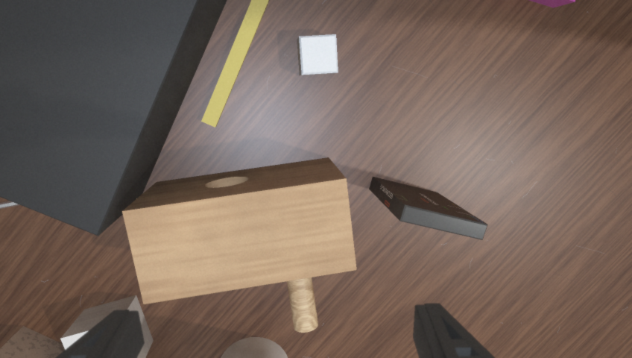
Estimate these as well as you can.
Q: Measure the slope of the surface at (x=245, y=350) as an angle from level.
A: 84 degrees
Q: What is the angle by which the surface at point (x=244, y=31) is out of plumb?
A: 90 degrees
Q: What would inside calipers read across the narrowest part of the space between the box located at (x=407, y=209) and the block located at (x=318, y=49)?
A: 8 cm
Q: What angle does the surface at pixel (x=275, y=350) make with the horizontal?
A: 84 degrees
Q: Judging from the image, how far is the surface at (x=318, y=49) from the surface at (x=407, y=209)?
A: 11 cm
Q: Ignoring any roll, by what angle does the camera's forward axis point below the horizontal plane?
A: 77 degrees
